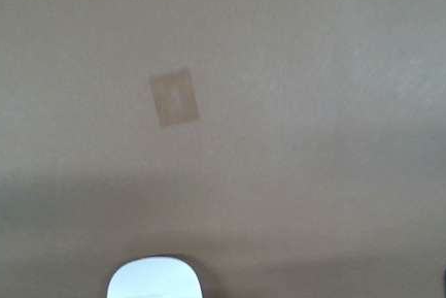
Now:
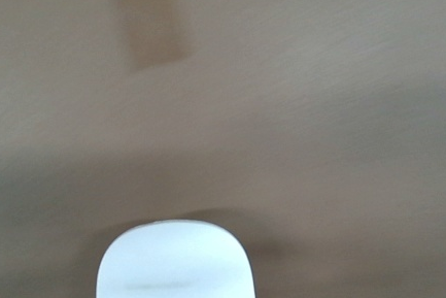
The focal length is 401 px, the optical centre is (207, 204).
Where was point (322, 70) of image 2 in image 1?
[286, 131]
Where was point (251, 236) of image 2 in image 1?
[235, 241]
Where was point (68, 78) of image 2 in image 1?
[116, 131]
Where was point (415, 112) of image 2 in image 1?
[349, 161]
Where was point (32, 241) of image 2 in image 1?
[85, 239]
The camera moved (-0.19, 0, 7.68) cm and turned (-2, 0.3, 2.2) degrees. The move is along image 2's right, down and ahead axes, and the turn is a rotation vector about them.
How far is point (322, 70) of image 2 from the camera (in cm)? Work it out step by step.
Same point in image 1: (286, 131)
Lens distortion: small
Corrected for the turn = (286, 131) rotated by (2, -0.3, -2.2) degrees = (281, 114)
Parallax in y = 114 − 70 = 44 px
Pixels from centre = 114 − 204 = -90 px
Depth = (focal length × move down − pixels from centre × move ahead) / parallax = (401 × 0 − (-90) × 7.68) / 44 = (0 − (-691.2)) / 44 = 691.2 / 44 = 15.7 cm
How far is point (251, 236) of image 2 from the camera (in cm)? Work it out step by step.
Same point in image 1: (235, 241)
Lens distortion: small
Corrected for the turn = (235, 241) rotated by (2, -0.3, -2.2) degrees = (234, 226)
Parallax in x = 234 − 251 = -17 px
Pixels from centre = 234 − 207 = 27 px
Depth = (focal length × move right − pixels from centre × move ahead) / parallax = (401 × (-0.19) − 27 × 7.68) / (-17) = (-76.19 − 207.36) / (-17) = -283.55 / (-17) = 16.7 cm
